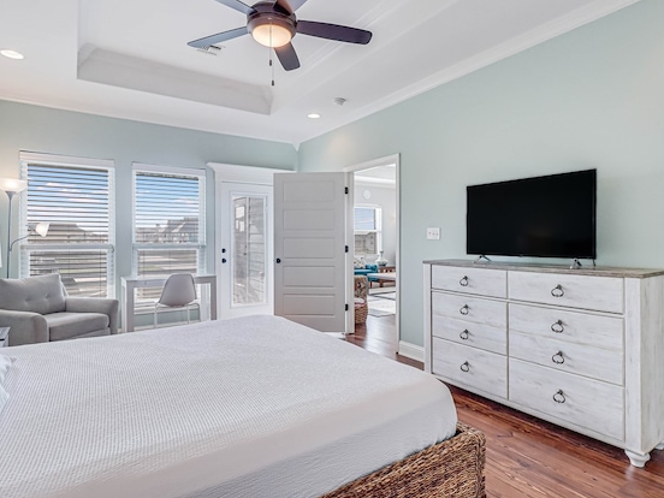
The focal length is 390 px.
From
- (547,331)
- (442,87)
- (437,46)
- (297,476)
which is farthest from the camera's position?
(442,87)

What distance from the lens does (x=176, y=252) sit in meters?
5.07

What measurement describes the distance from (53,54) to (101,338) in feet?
8.14

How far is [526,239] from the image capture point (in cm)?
270

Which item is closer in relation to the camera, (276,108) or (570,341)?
(570,341)

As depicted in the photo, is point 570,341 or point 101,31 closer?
point 570,341

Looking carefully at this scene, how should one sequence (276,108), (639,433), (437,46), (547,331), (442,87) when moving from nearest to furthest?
1. (639,433)
2. (547,331)
3. (437,46)
4. (442,87)
5. (276,108)

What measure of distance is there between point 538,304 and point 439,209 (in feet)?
4.68

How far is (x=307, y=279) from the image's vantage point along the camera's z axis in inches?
194

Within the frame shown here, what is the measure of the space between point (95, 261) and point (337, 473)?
4403mm

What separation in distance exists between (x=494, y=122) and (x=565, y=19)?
31.1 inches

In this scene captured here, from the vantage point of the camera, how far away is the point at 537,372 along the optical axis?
2416mm

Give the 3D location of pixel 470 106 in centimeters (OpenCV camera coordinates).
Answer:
(118, -121, 331)

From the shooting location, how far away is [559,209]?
2493mm

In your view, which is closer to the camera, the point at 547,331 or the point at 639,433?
the point at 639,433

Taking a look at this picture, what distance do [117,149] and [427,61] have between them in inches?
141

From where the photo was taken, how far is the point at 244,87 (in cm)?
439

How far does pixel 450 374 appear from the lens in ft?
9.85

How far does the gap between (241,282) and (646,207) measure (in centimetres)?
456

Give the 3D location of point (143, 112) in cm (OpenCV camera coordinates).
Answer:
(-217, -158, 461)

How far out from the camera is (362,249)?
9.79m

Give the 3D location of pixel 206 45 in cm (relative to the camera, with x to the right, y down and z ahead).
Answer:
(-84, -136, 265)

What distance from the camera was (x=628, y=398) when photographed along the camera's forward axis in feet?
6.58
